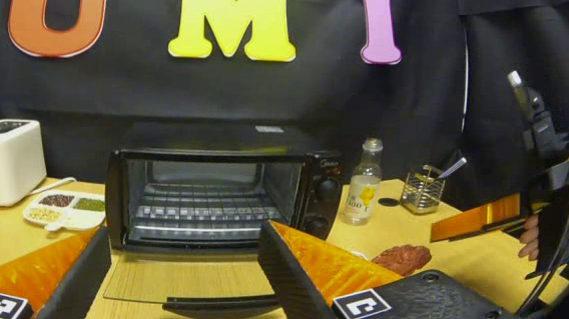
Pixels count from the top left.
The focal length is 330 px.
the black handle located at [218, 304] z distance from camera:
31.4 centimeters.
the surface at [206, 314] depth value:
30.8 centimeters.
the divided dish located at [61, 202] → the toaster located at [1, 160] length:
15.0 centimeters.
real distance the surface at [30, 269] to the electric oven located at [215, 191]:
52.5 centimeters.
camera depth of the toaster located at [1, 160]:
39.3 centimeters.
the surface at [451, 106] to the black handle located at [218, 304] dist:
108.8 centimeters.
the divided dish located at [61, 202] depth:
49.8 centimeters.
